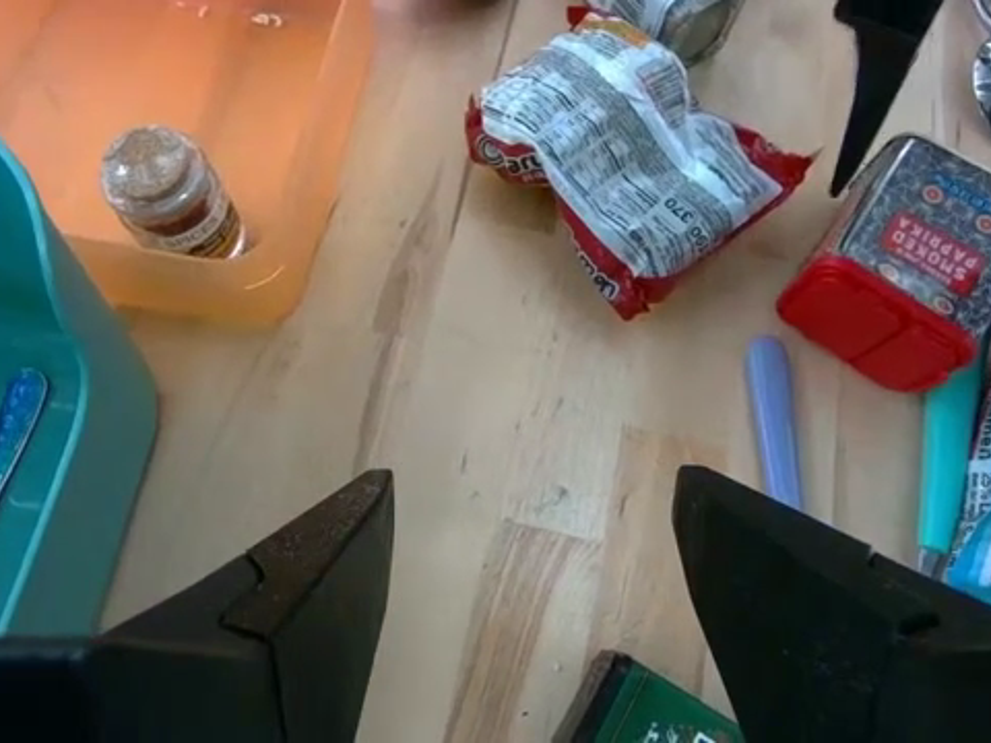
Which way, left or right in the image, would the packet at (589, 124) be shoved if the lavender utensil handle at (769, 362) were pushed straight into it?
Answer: left
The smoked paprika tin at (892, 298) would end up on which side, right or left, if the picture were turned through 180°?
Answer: left
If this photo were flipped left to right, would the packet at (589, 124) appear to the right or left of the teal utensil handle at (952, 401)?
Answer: right
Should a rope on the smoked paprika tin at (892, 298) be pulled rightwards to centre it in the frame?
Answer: no
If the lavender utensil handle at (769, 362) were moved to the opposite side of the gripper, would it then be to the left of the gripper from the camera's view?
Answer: yes
